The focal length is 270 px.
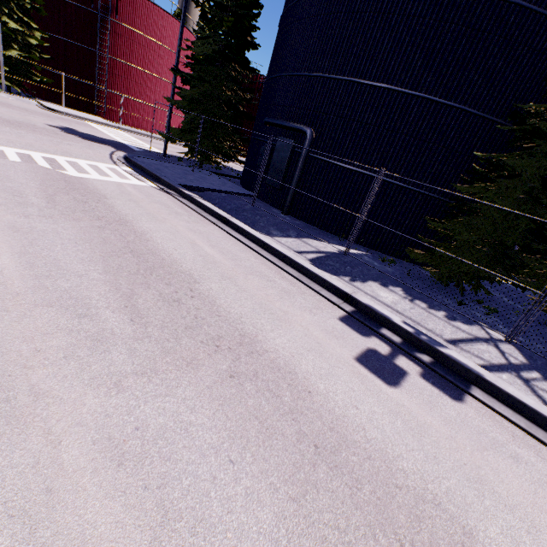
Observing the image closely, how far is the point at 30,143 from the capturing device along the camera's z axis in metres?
11.3

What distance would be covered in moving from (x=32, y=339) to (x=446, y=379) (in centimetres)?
636

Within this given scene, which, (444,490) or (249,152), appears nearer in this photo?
(444,490)

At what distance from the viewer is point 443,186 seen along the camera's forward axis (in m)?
11.2

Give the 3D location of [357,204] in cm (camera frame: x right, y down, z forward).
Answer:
(373, -305, 1211)

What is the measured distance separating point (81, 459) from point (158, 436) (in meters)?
0.61

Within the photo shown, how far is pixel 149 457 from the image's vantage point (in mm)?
2449

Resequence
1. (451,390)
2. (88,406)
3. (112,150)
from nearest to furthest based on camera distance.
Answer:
1. (88,406)
2. (451,390)
3. (112,150)

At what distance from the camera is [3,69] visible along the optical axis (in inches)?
910

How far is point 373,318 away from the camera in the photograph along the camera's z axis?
623 centimetres

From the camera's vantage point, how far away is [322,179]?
12516mm

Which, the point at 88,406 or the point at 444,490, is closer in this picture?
the point at 88,406

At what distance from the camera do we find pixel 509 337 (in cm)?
730

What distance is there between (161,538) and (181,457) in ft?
1.88

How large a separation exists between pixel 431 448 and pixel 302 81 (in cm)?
1435

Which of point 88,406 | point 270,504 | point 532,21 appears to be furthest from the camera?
point 532,21

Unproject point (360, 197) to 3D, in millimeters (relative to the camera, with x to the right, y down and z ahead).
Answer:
(3801, -3352, 11984)

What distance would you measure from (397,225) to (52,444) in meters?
12.6

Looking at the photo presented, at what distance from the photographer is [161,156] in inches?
696

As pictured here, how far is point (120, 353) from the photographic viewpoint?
3.36 meters

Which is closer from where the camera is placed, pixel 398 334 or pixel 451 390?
pixel 451 390

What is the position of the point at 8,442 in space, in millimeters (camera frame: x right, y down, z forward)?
(-2174, 1383, 2240)

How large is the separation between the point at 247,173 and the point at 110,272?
13487 mm
